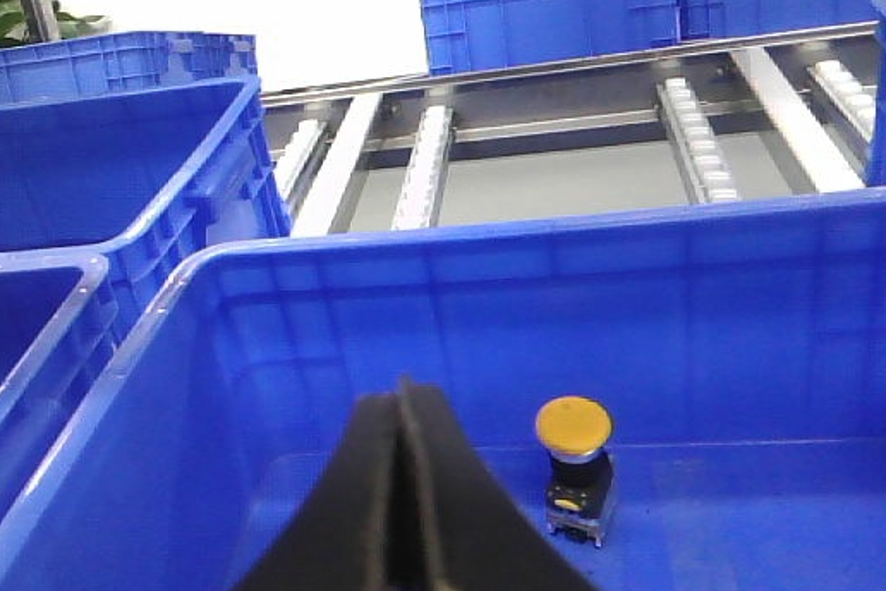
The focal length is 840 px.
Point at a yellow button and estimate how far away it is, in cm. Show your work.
Pixel: (572, 423)
Edge pixels: (536, 426), (610, 426)
Span in pixels = 610 - 536 = 74 px
Physical span ≈ 3.7 cm
Depth = focal length * physical span / span in pixels = 840 * 3.7 / 74 = 42.0 cm
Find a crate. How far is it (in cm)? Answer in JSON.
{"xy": [612, 6], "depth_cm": 143.1}
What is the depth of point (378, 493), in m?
0.086
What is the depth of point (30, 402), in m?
0.418
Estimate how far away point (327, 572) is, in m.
0.072
